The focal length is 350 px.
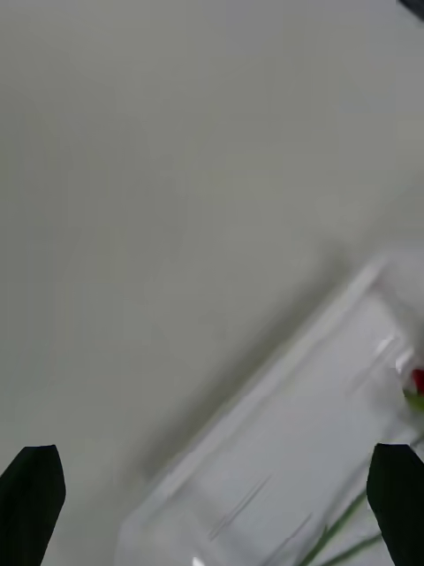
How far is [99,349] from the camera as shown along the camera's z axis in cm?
34.2

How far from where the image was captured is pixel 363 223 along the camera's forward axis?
0.346 metres

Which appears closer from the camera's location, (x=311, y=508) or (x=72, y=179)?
(x=311, y=508)

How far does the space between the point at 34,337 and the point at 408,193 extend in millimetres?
403

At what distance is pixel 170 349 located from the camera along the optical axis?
0.339m

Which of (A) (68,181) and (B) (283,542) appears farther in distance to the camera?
(A) (68,181)

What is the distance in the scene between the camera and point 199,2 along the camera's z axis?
15.14 inches

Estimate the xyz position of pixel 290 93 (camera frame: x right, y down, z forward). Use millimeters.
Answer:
(88, -203, 367)

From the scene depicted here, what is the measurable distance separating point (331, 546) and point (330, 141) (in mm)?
387

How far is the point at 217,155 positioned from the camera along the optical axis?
1.185ft

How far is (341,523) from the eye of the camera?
0.309 m

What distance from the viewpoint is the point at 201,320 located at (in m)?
0.341

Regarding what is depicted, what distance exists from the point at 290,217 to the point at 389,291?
0.394 feet

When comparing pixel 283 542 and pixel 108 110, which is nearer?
pixel 283 542

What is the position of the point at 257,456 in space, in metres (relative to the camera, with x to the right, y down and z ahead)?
(0.046, 0.160, 0.320)

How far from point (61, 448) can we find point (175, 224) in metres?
0.246

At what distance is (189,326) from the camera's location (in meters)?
0.341

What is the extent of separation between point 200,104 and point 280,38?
0.116 meters

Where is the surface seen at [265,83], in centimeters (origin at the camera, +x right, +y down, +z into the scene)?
(6.2, -21.5, 36.9)

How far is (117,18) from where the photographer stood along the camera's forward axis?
386mm

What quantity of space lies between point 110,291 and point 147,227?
74 millimetres
